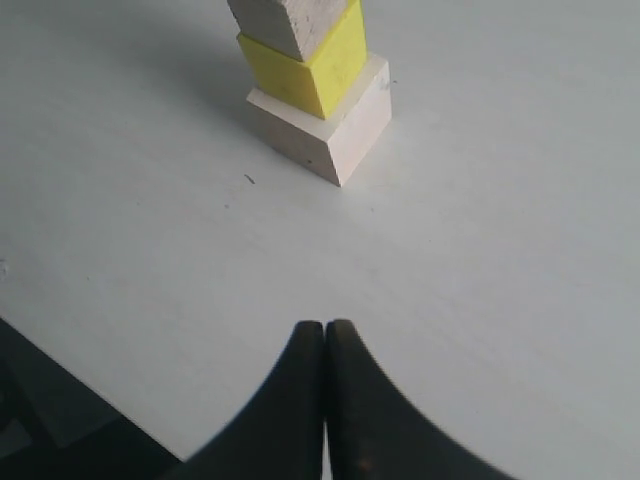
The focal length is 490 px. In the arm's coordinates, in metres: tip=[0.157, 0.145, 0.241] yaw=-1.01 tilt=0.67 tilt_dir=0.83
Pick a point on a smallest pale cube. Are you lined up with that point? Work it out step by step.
Smallest pale cube: at (330, 145)
Going straight down, the gripper lands at: (383, 366)
Gap right in the image ≈ -0.033 m
Gap up in the image ≈ 0.154 m
Image right, in the arm's axes = (cos(yaw), sin(yaw)) = (cos(-1.01), sin(-1.01)) = (0.532, -0.847)
Image up, in the arm's axes = (-sin(yaw), cos(yaw)) = (0.847, 0.532)
Move = gap right × image right + gap up × image up = -0.033 × (0.532, -0.847) + 0.154 × (0.847, 0.532) = (0.113, 0.110) m
Goal = tip + move = (0.157, 0.145) + (0.113, 0.110) = (0.270, 0.255) m
Length of the move = √(0.113² + 0.110²) = 0.158 m
Lined up (within 0.02 m)? 0.158 ≥ 0.02, so no
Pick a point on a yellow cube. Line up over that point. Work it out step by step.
Yellow cube: at (312, 85)
Going straight down, the gripper lands at: (383, 366)
Gap right in the image ≈ -0.037 m
Gap up in the image ≈ 0.174 m
Image right, in the arm's axes = (cos(yaw), sin(yaw)) = (cos(-1.01), sin(-1.01)) = (0.532, -0.847)
Image up, in the arm's axes = (-sin(yaw), cos(yaw)) = (0.847, 0.532)
Move = gap right × image right + gap up × image up = -0.037 × (0.532, -0.847) + 0.174 × (0.847, 0.532) = (0.128, 0.124) m
Goal = tip + move = (0.157, 0.145) + (0.128, 0.124) = (0.285, 0.269) m
Length of the move = √(0.128² + 0.124²) = 0.178 m
Lined up already (within 0.02 m)? 0.178 ≥ 0.02, so no
